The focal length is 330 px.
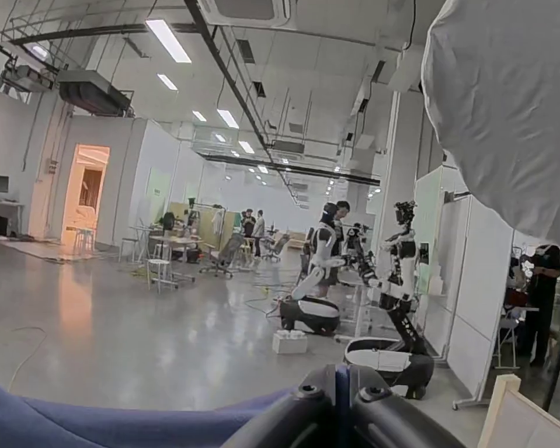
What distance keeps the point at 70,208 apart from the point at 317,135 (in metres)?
5.961

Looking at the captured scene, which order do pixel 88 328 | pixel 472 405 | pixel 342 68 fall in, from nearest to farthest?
pixel 472 405
pixel 88 328
pixel 342 68

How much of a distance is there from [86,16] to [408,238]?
7.156m

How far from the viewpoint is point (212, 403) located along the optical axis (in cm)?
205.2

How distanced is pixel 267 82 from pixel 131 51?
3.240 meters

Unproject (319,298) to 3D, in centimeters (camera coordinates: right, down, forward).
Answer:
(46.7, 90.7, 393.7)

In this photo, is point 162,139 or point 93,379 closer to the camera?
point 93,379

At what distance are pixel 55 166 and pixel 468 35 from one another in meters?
8.280

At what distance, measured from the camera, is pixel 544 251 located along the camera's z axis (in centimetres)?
289.5

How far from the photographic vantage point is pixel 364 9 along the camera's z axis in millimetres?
4737

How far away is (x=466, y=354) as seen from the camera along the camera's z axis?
2410 mm

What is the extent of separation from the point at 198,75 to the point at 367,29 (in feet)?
12.198

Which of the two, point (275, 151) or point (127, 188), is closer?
point (127, 188)

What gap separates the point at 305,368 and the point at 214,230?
441.8cm

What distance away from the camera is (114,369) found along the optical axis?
227.7 centimetres

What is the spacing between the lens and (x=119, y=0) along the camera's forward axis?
15.605 ft

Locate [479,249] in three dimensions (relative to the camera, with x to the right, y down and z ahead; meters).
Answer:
(1.735, 0.221, 2.530)

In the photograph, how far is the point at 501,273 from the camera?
2.037 meters

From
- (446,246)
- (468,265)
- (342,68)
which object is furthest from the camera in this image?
(342,68)

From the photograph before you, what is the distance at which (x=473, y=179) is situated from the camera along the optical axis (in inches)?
31.27

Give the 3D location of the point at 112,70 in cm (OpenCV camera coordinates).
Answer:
(-379.4, -326.8, 629.7)

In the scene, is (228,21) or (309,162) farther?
(309,162)

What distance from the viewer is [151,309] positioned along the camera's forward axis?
12.851 ft
